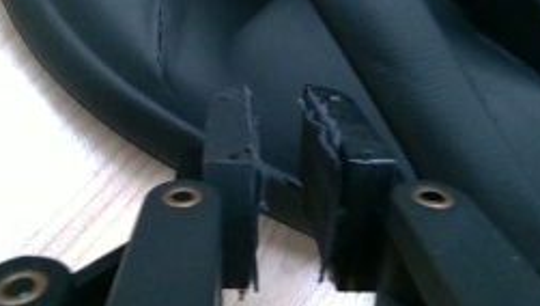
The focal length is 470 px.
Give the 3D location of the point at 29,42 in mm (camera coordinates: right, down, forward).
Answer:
(-70, -32, 128)

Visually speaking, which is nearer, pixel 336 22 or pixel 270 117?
pixel 336 22

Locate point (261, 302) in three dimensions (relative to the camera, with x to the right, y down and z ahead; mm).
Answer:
(-3, 45, 143)

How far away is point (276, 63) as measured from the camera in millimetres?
155

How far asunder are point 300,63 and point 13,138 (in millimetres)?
93

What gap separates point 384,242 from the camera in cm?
8.4

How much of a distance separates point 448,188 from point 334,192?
0.018 metres

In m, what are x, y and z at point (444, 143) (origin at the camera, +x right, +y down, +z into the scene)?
(0.037, -0.002, 0.104)

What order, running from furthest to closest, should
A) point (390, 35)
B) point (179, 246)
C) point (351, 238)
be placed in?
1. point (390, 35)
2. point (351, 238)
3. point (179, 246)

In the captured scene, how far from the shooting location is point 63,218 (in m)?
0.126

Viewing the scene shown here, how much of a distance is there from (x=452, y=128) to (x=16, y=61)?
0.120 meters

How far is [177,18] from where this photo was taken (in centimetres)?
14.4

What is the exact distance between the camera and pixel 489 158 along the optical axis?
0.346 ft

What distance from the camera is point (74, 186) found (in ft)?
0.424

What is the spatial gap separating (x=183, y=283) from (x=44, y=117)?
0.312 ft

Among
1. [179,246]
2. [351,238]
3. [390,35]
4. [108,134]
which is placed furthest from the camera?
[108,134]

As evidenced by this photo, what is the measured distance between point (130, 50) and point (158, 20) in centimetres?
1.5

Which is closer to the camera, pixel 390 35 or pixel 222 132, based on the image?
pixel 222 132

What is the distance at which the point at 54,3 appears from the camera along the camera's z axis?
0.411 feet

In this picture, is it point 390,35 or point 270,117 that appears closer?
point 390,35

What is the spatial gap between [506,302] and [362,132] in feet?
0.126

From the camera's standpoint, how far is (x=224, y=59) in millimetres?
144

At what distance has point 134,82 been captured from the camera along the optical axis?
0.423 feet
